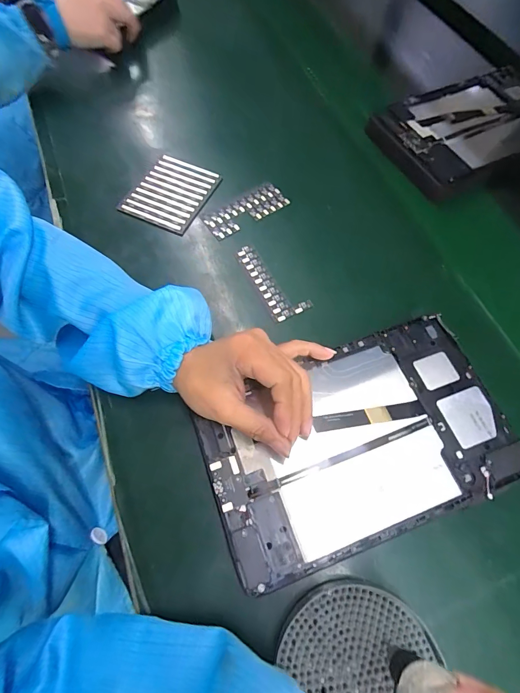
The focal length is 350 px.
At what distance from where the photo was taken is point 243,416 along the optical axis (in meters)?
0.260

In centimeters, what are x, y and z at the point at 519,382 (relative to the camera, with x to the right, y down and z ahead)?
(24.6, 3.4, 33.5)

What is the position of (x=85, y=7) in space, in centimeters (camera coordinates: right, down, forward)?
(-23.7, -45.9, 48.0)

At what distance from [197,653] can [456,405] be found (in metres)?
0.264

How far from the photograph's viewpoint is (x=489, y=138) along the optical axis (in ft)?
1.484

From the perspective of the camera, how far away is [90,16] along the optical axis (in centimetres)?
48.1

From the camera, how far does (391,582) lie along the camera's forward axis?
263mm

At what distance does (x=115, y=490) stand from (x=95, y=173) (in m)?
0.388

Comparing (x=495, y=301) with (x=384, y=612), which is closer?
(x=384, y=612)

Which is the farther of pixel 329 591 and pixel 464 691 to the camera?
pixel 329 591

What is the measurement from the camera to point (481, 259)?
37.7 centimetres

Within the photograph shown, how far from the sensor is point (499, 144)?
0.441 m

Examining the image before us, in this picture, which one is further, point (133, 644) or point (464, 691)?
point (133, 644)

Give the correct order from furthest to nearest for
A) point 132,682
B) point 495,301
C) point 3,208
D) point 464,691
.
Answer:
point 495,301
point 3,208
point 132,682
point 464,691

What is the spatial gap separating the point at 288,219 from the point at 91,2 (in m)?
0.416

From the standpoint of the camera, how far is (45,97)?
506 mm

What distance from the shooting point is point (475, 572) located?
271 millimetres

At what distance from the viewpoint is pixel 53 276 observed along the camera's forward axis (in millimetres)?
295

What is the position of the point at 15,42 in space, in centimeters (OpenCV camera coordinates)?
(-30.3, -37.7, 43.8)

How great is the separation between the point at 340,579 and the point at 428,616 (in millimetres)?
66

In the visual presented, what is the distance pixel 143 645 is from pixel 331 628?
0.131 metres

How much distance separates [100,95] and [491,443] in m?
0.666

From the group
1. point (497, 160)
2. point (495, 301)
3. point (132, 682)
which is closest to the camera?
point (132, 682)
